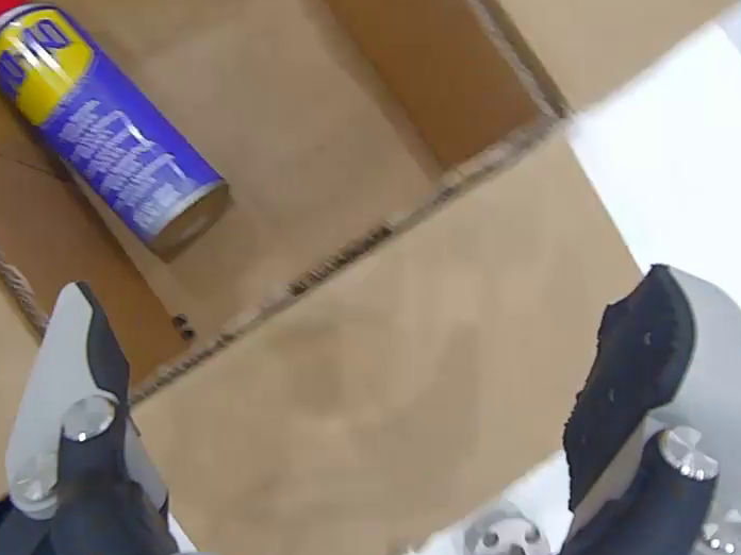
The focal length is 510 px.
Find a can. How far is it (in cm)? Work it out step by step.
Location: (94, 117)
Edges: (51, 147), (127, 76)
Size in the image = sqrt((127 - 51)^2 + (147 - 76)^2) = 104 px
Physical size ≈ 6.1 cm
Depth = focal length * physical size / size in the image = 510 * 6.1 / 104 = 29.9 cm
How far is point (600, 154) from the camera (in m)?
0.385
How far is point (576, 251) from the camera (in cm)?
21.9
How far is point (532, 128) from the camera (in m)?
0.221
